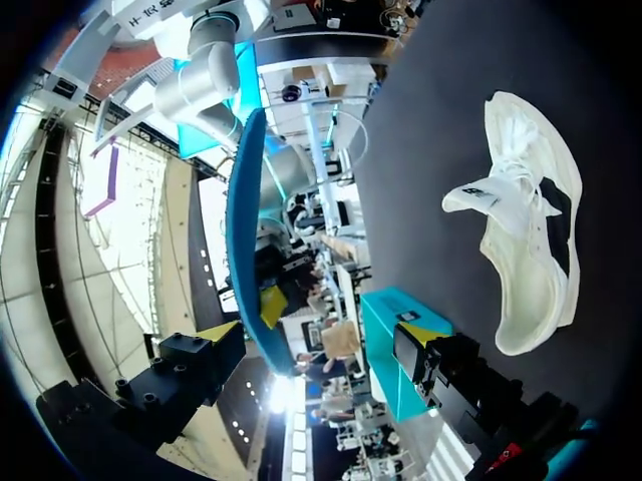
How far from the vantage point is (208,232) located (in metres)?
6.132

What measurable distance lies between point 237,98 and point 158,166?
5.128 m

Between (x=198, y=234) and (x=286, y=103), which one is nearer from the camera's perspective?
(x=286, y=103)

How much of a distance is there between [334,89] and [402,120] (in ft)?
5.533

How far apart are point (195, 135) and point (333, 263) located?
3528mm

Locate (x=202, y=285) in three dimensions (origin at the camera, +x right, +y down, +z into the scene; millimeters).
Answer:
(-3600, 1216, 5755)

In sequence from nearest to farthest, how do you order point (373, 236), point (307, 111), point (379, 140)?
1. point (379, 140)
2. point (373, 236)
3. point (307, 111)

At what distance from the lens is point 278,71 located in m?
2.326

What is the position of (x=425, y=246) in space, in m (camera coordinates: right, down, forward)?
(0.267, 0.001, 0.485)

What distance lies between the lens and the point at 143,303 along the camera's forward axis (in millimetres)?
3848

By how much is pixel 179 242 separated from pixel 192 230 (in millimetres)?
694

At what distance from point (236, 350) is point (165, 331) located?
6.265 m

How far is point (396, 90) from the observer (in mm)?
406

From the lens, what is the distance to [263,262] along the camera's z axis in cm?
26.4

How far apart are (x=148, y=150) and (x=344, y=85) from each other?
533.5cm

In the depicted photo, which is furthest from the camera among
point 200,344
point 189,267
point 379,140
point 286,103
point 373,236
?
point 189,267

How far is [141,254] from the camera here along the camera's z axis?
393.0 cm

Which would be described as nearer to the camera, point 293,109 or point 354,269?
point 354,269

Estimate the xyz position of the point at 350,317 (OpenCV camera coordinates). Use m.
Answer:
(0.368, 0.838, 2.369)

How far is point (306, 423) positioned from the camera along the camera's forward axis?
4.692m

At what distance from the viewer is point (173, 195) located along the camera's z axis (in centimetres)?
491.8

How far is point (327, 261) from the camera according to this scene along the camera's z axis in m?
4.512

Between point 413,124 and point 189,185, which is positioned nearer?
point 413,124
